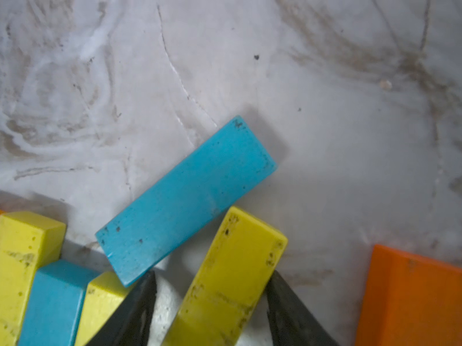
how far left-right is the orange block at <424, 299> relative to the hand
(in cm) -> Right: 8.4 centimeters
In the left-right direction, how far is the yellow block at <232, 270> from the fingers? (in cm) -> Right: 0.8 centimeters
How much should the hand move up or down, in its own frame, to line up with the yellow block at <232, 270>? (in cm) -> Up: 1.6 centimeters
